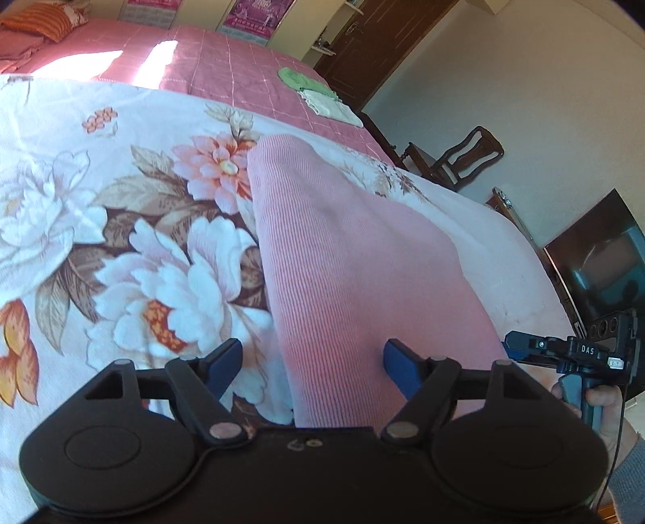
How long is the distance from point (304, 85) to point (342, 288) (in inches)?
54.43

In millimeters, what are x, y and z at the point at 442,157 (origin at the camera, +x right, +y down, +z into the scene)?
(1149, -1055, 2420)

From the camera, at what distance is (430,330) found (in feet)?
0.638

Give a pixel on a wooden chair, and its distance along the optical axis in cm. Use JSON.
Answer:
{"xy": [463, 157], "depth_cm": 228.8}

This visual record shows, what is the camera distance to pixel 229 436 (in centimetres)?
6.0

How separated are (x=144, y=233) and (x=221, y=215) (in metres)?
0.059

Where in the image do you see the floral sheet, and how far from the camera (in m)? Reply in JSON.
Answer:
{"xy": [120, 210], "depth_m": 0.156}

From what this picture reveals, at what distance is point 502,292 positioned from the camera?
44.0 centimetres

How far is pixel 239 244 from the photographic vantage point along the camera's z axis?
0.199m

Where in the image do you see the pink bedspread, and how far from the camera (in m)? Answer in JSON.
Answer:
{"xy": [226, 68], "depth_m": 0.962}

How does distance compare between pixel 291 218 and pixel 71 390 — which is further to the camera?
pixel 291 218

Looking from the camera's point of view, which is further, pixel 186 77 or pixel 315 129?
pixel 315 129

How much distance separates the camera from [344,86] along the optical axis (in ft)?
9.250

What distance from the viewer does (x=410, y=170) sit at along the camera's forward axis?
7.918 ft

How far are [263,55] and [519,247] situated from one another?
1527 mm

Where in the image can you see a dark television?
(600, 258)

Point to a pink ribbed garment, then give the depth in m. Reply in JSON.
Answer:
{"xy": [355, 262], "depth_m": 0.180}

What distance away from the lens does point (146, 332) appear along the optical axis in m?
0.134

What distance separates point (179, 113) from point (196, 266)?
172 mm

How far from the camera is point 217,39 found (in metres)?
1.150

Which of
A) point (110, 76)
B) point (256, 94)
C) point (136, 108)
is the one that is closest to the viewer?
point (136, 108)

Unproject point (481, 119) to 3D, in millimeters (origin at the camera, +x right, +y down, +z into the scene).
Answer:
(1470, -1366, 2119)
